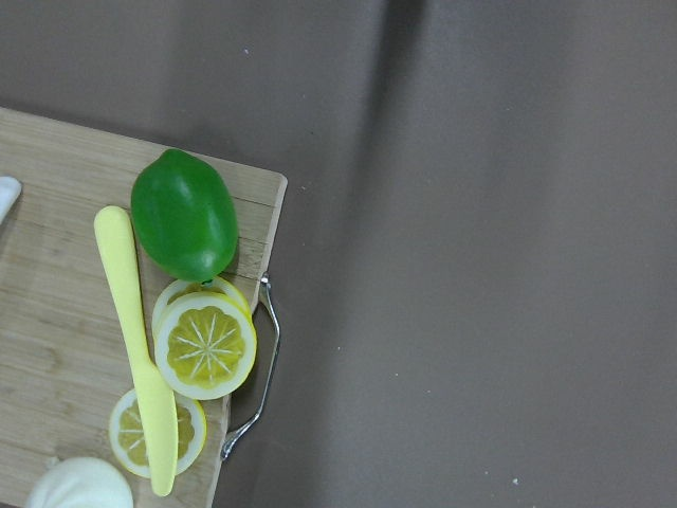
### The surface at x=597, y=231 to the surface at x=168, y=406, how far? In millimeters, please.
276 millimeters

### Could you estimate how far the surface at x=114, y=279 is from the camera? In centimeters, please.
28.7 centimeters

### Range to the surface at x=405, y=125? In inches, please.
11.8 inches

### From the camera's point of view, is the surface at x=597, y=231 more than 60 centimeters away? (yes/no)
No

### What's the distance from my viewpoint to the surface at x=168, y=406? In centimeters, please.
28.8 centimeters

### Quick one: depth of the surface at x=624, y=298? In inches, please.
11.6 inches

